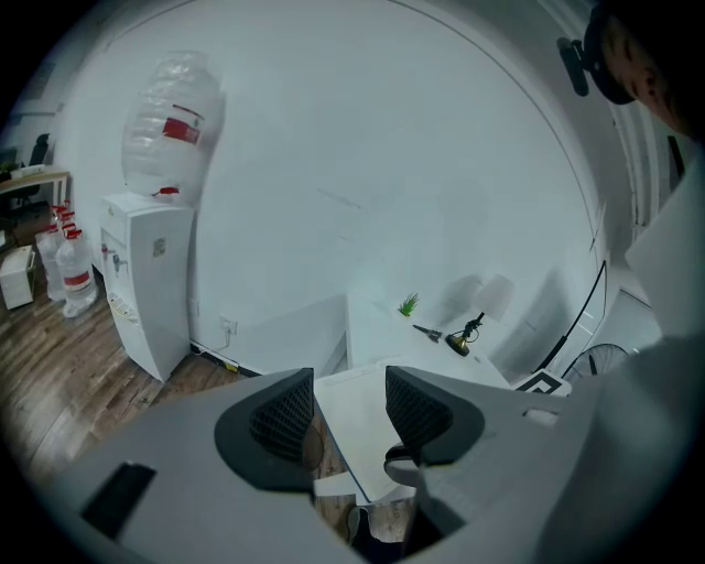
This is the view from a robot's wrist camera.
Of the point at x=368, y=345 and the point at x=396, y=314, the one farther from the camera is the point at x=396, y=314.
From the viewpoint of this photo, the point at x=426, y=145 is 46.5 centimetres away.
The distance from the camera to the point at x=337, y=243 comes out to 58.3 centimetres.
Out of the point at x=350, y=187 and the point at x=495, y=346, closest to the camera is the point at x=350, y=187.
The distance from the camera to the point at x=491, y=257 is 63.7 centimetres.
